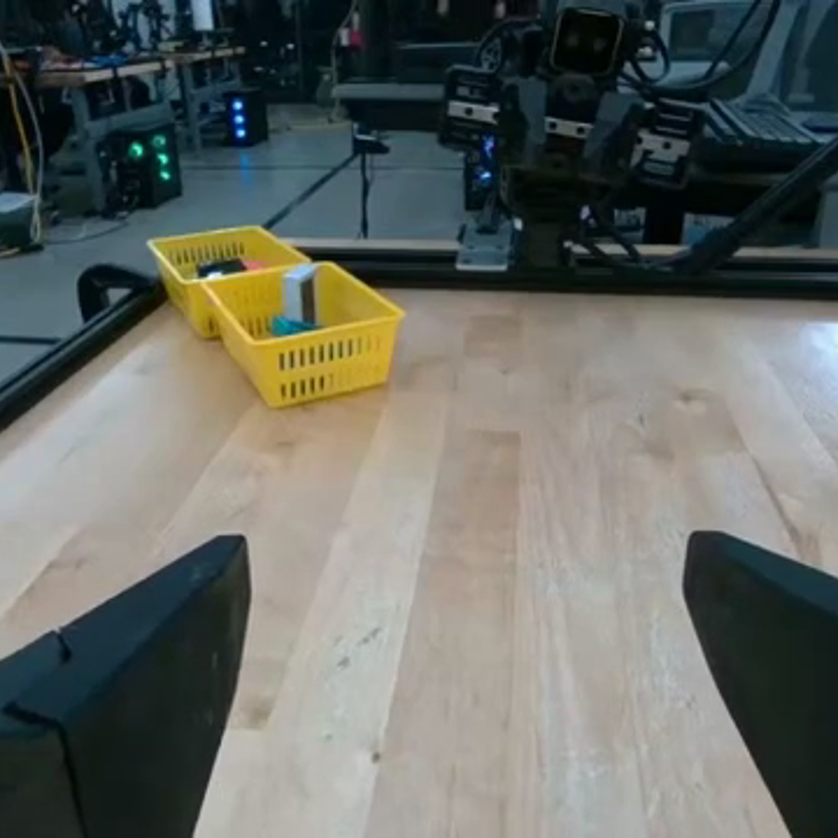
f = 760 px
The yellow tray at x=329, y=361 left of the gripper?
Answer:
Yes.
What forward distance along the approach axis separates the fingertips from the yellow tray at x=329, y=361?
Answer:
40.9 cm.
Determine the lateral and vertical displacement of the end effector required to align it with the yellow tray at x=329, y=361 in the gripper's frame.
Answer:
5.7 cm left, 8.0 cm down.
